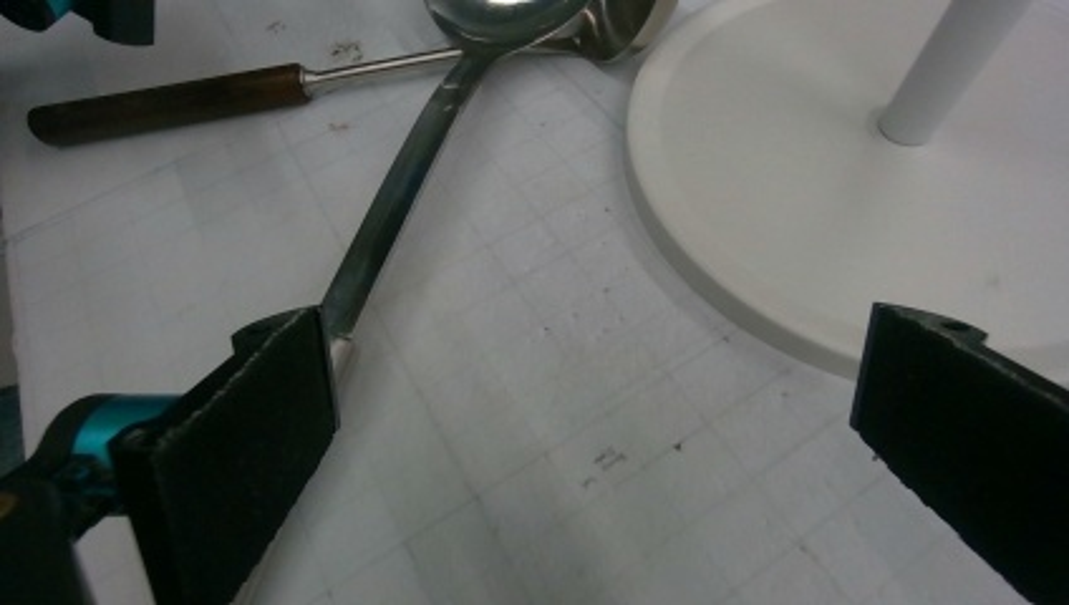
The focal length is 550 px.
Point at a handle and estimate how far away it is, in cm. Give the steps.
Position in the image: (99, 119)
Edge pixels: (165, 88), (171, 127)
Size in the image = √((171 − 165)² + (127 − 88)²) = 39 px
True size ≈ 1.8 cm
Depth = focal length × true size / size in the image = 550 × 1.8 / 39 = 25.4 cm
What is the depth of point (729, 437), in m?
0.17
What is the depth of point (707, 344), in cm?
18.2
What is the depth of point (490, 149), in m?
0.23
